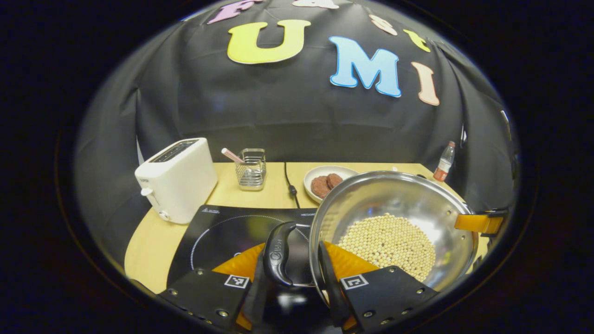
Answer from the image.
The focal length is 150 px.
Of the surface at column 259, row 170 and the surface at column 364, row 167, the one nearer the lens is the surface at column 259, row 170.
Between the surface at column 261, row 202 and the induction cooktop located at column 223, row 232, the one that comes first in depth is the induction cooktop located at column 223, row 232.
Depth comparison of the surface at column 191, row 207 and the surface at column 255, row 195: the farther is the surface at column 255, row 195.
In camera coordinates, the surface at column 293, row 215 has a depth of 279 millimetres.
